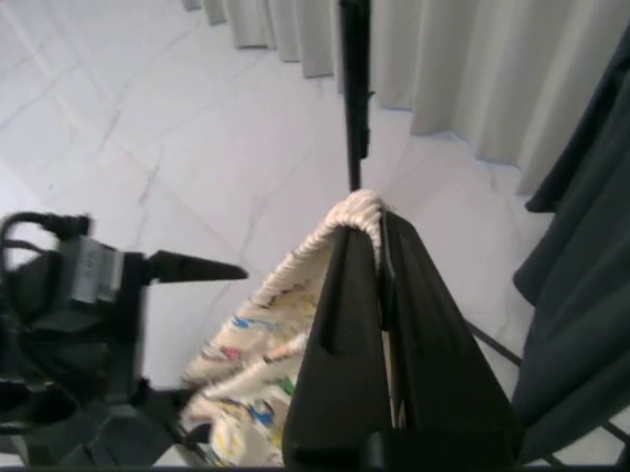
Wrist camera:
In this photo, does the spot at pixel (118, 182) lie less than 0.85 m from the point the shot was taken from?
no

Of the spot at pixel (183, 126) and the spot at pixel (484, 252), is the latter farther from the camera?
no

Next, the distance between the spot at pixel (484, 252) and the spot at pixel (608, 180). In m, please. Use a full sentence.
In the real scene, the spot at pixel (484, 252) and the spot at pixel (608, 180) are separated by 0.74 m, point to point.

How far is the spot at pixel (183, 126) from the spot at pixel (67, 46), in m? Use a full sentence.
The vector from the spot at pixel (183, 126) to the spot at pixel (67, 46) has a length of 0.88 m.

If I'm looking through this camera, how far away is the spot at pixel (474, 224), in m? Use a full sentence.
The spot at pixel (474, 224) appears at a camera distance of 1.22 m.

